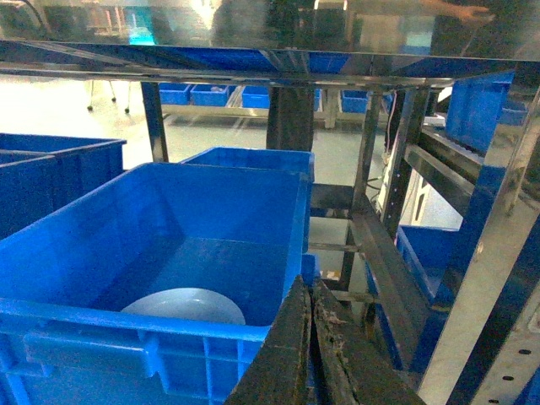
Query: Depth of the spot at pixel (386, 224) minus depth of the spot at pixel (463, 279)?
Result: roughly 0.711 meters
Query: Camera distance of the spot at pixel (408, 251)?
Result: roughly 1.062 meters
Query: From the camera's viewpoint, is the spot at pixel (122, 211) closer in than the spot at pixel (143, 337)? True or false?
Result: false
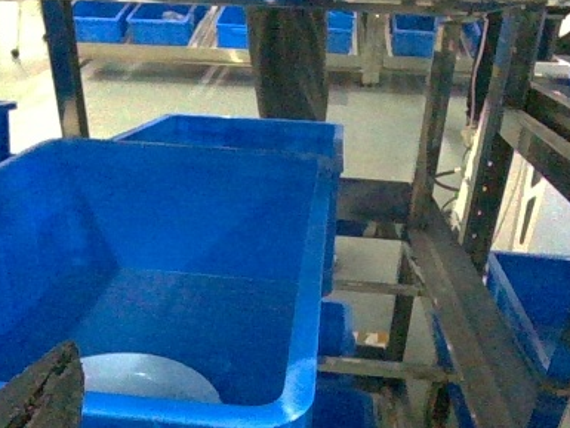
Query: Depth of the spot at pixel (213, 120) minus depth of the spot at pixel (468, 342)?
Result: roughly 0.461 meters
Query: Camera distance of the spot at pixel (427, 265)?
Result: roughly 0.822 meters
Query: From the camera's viewpoint, is the spot at pixel (65, 174) closer in than the spot at pixel (6, 390)? True or false?
Result: false
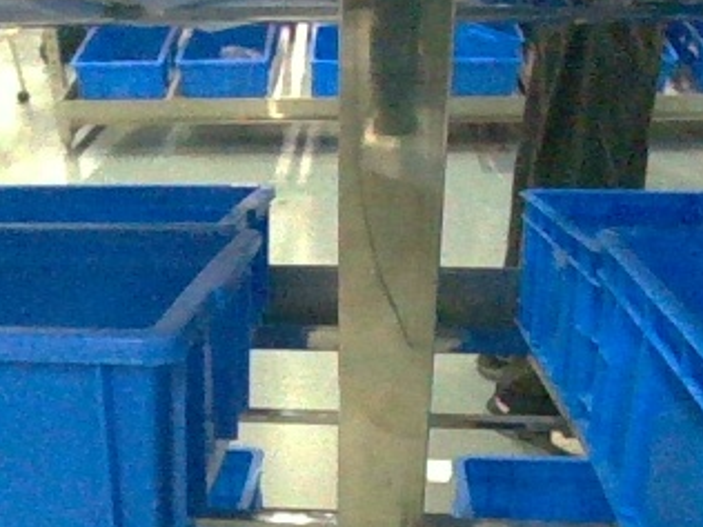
Query: Depth of the spot at pixel (58, 394) minus depth of the spot at pixel (345, 448)?
Result: roughly 0.087 meters
Query: Camera distance of the spot at pixel (608, 325)?
Result: roughly 0.666 meters
Query: From the camera's viewpoint, is the spot at pixel (583, 323) closer in than the spot at pixel (119, 456)? True or false?
Result: false
